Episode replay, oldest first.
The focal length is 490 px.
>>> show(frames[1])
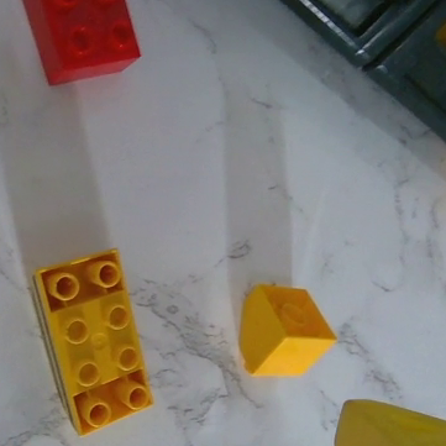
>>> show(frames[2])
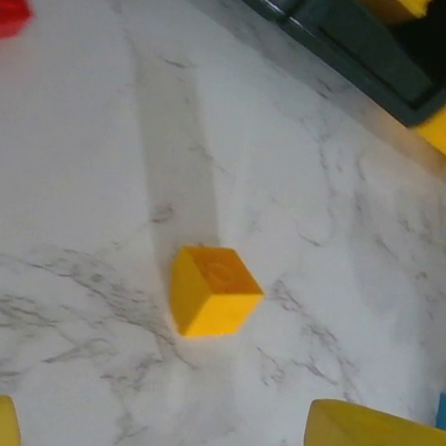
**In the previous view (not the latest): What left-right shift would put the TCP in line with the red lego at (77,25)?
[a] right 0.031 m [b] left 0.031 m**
b

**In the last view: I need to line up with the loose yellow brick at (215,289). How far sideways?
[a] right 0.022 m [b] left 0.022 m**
a

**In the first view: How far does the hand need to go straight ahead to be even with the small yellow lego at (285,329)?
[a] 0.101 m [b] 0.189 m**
a

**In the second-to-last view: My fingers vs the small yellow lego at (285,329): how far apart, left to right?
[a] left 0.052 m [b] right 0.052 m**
b

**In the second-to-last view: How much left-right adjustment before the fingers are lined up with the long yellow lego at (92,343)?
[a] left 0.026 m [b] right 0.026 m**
a

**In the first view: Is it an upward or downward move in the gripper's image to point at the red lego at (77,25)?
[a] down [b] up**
b

